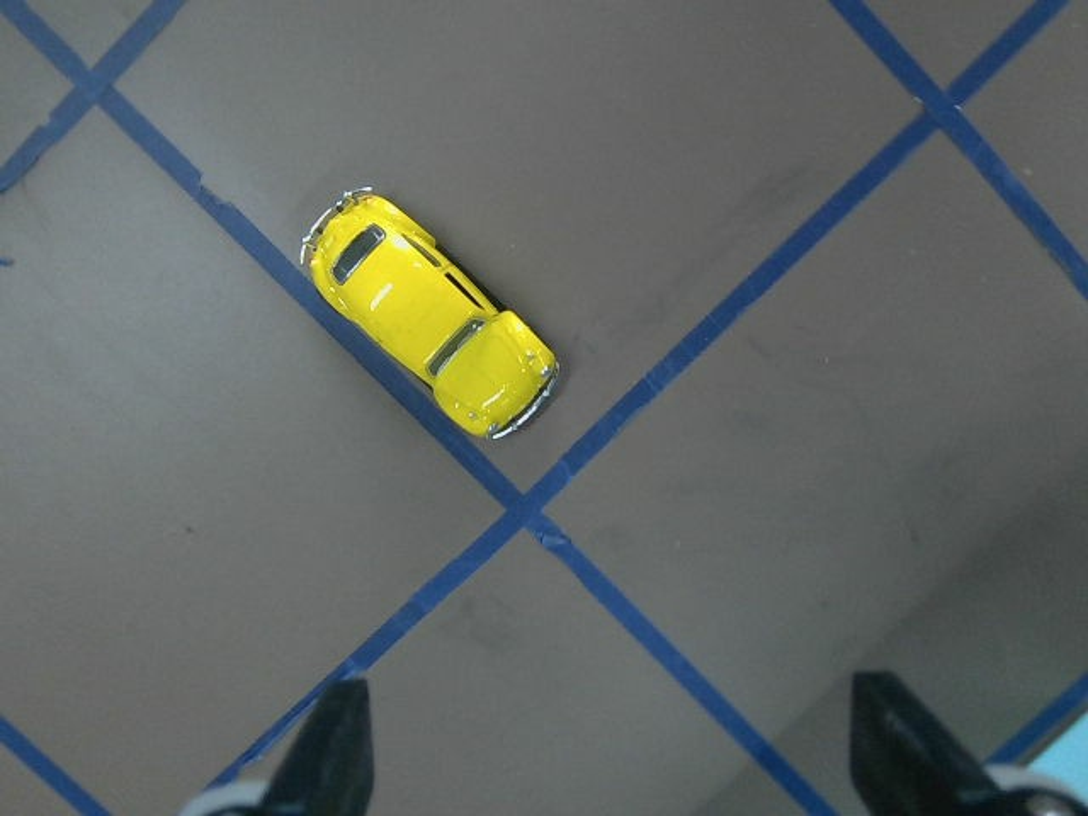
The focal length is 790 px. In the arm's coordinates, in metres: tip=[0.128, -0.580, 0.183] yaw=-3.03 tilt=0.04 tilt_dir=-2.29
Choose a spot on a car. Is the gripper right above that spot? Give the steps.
Car: pixel (371, 262)
Spot straight below the gripper: (564, 505)
Offset right in the image ≈ -0.072 m
Offset up in the image ≈ 0.102 m
Image right, in the arm's axes = (cos(yaw), sin(yaw)) = (cos(-3.03), sin(-3.03)) = (-0.994, -0.111)
Image up, in the arm's axes = (-sin(yaw), cos(yaw)) = (0.111, -0.994)
Move = offset right * image right + offset up * image up = -0.072 * (-0.994, -0.111) + 0.102 * (0.111, -0.994) = (0.083, -0.093) m
Target = tip + move = (0.128, -0.580) + (0.083, -0.093) = (0.211, -0.673) m
Distance to move = sqrt(0.083^2 + (-0.093)^2) = 0.125 m
Lined up (within 0.02 m)? 0.125 >= 0.02, so no
